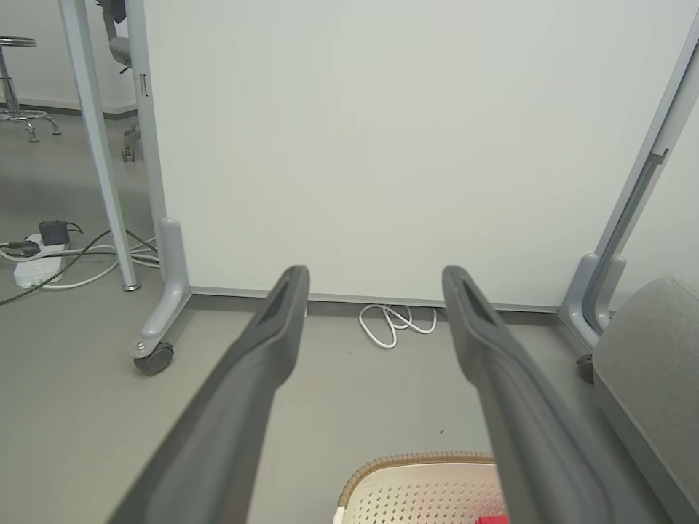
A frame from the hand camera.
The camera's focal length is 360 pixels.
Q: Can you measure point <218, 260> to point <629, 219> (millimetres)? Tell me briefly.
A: The distance of point <218, 260> from point <629, 219> is about 932mm.
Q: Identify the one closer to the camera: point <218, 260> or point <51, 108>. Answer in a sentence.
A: When point <218, 260> and point <51, 108> are compared by distance to the camera, the closer is point <218, 260>.
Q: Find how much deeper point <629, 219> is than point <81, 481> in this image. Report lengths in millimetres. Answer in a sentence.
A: From the camera, point <629, 219> is more distant than point <81, 481> by 207mm.
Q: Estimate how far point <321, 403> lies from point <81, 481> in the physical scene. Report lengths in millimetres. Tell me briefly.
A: The real-world distance between point <81, 481> and point <321, 403> is approximately 365mm.
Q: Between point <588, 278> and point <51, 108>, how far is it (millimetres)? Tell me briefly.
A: The 3D distance between point <51, 108> and point <588, 278> comes to 3371mm.
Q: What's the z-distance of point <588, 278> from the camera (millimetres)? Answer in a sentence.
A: As far as I can tell, point <588, 278> is 815mm from the camera.
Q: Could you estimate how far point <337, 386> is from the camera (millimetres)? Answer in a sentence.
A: From where the picture was taken, point <337, 386> is about 713mm away.
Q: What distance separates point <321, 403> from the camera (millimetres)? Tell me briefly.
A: In camera coordinates, point <321, 403> has a depth of 676mm.
